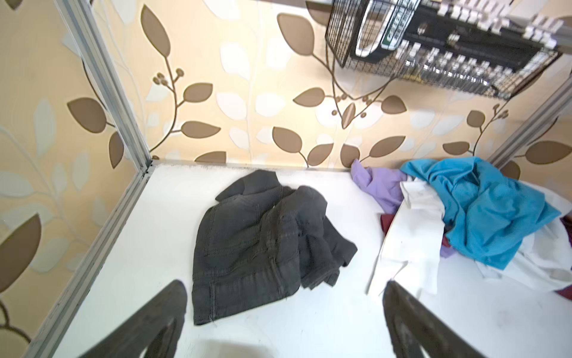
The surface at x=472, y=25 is 40 centimetres above the tabletop.
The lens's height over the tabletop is 42 centimetres.
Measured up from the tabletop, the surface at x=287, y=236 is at 11 centimetres.
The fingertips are 32 centimetres off the tabletop.
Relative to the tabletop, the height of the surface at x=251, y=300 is 3 centimetres.
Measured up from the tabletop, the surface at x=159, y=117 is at 13 centimetres.
